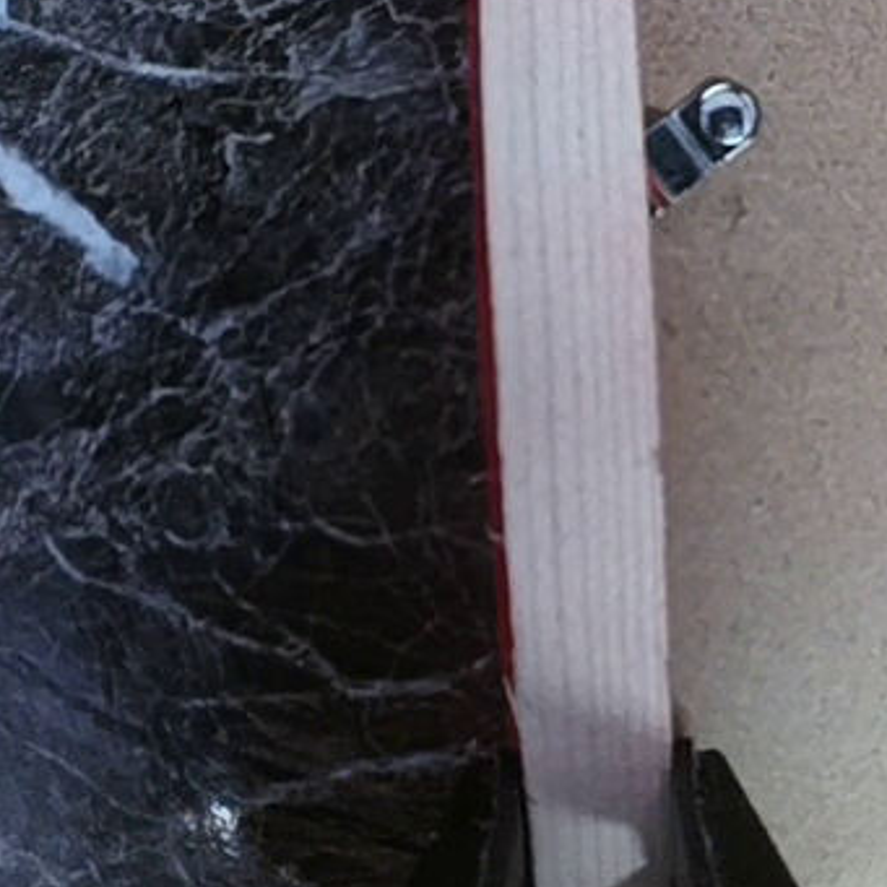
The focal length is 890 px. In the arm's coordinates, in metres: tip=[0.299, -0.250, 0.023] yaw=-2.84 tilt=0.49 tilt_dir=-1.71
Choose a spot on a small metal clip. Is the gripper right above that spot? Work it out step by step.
Small metal clip: pixel (708, 131)
Where the gripper would land: (587, 766)
Error right in the picture ≈ 0.015 m
Error up in the picture ≈ 0.075 m
Picture right, in the arm's axes = (cos(yaw), sin(yaw)) = (cos(-2.84), sin(-2.84)) = (-0.955, -0.297)
Picture up, in the arm's axes = (-sin(yaw), cos(yaw)) = (0.297, -0.955)
Move = error right × picture right + error up × picture up = 0.015 × (-0.955, -0.297) + 0.075 × (0.297, -0.955) = (0.008, -0.076) m
Goal = tip + move = (0.299, -0.250) + (0.008, -0.076) = (0.307, -0.326) m
Length of the move = √(0.008² + (-0.076)²) = 0.076 m
Lined up (within 0.02 m)? 0.076 ≥ 0.02, so no
